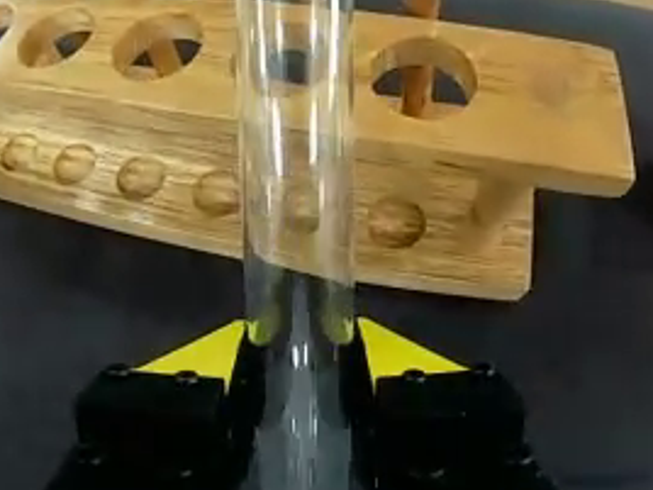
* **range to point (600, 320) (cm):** 16.1
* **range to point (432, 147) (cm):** 9.1
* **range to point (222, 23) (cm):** 10.6
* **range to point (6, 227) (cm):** 18.2
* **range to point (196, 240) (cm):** 16.8
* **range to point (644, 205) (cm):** 17.3
